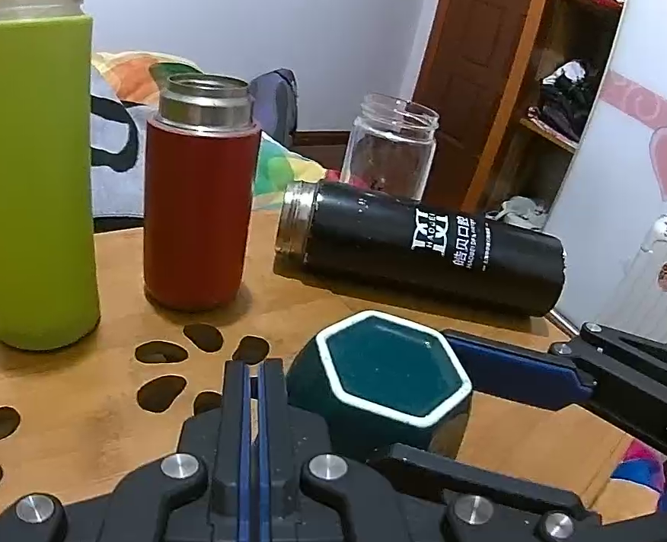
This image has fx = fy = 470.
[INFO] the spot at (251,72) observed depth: 75.0 inches
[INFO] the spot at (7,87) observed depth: 5.3 inches
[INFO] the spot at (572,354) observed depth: 5.8 inches
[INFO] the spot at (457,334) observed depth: 6.0 inches
